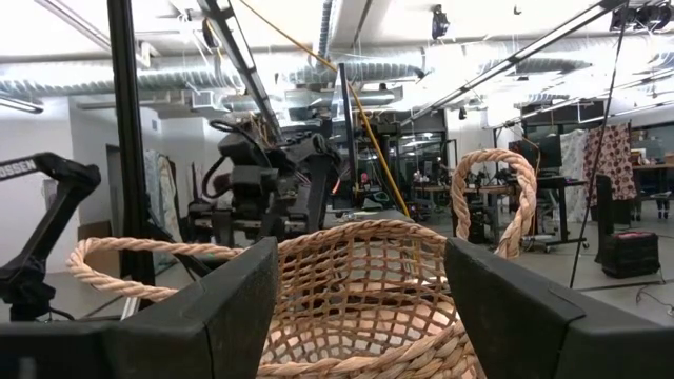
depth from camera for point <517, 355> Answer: 0.2 ft.
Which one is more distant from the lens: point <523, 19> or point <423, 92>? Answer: Point <423, 92>.
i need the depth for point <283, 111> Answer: 17.7 ft.
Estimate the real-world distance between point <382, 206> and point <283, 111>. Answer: 13.8 ft.
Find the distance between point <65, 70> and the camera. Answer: 14.3 ft.
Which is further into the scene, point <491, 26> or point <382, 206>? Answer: Point <491, 26>.
